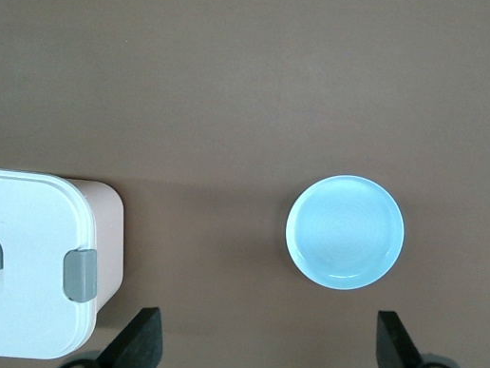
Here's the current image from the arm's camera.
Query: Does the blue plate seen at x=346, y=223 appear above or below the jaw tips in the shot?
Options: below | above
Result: above
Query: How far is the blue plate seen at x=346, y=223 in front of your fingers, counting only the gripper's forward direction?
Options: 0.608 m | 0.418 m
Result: 0.418 m
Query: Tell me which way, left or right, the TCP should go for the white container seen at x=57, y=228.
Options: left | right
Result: left
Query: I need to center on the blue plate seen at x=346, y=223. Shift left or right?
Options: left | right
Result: right
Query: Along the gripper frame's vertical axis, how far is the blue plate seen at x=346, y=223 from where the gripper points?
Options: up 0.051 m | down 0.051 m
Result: down 0.051 m
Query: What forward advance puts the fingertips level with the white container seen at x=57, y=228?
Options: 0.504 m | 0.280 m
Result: 0.280 m
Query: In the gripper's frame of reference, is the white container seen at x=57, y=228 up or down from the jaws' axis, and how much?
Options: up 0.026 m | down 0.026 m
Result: down 0.026 m
